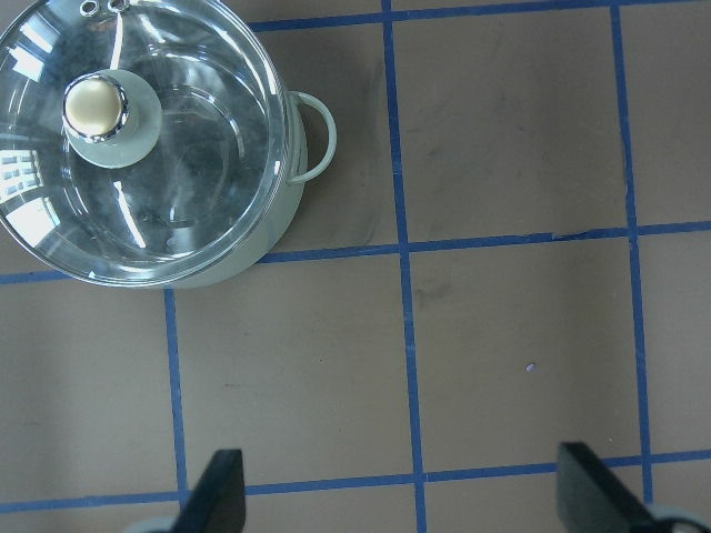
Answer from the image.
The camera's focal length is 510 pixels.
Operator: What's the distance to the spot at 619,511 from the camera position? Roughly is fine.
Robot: 4 in.
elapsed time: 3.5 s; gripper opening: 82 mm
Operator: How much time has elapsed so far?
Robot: The elapsed time is 3.5 s.
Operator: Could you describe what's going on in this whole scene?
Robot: A pale pot with a clear glass lid sits in the upper left of a brown surface marked into a grid with blue lines. The rest of the surface is mostly empty apart from a tiny pale speck, and two dark gripper fingers show at the bottom edge.
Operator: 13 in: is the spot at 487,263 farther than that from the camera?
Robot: Yes
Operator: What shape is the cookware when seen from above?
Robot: Round
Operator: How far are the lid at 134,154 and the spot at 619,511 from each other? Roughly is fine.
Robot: Looks like 14 in.
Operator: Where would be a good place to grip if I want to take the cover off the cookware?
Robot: By the round knob on top
